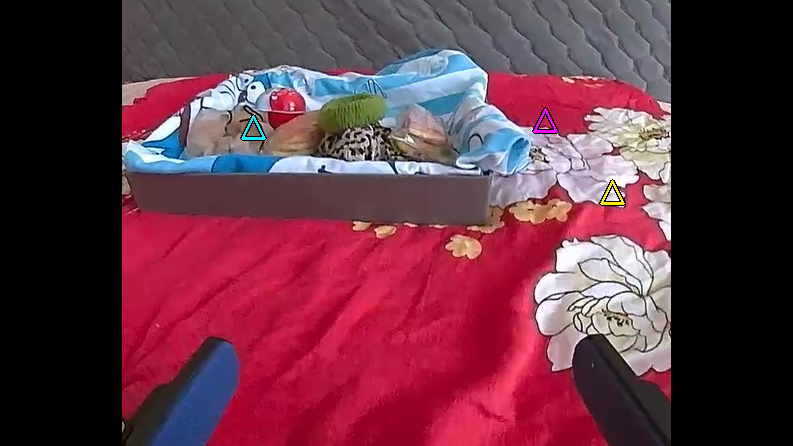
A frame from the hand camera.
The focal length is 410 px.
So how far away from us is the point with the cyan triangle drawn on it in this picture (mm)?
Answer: 355
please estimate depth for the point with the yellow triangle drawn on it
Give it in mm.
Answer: 278
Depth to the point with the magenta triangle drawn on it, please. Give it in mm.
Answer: 411
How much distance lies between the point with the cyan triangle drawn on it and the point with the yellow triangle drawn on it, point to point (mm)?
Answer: 313
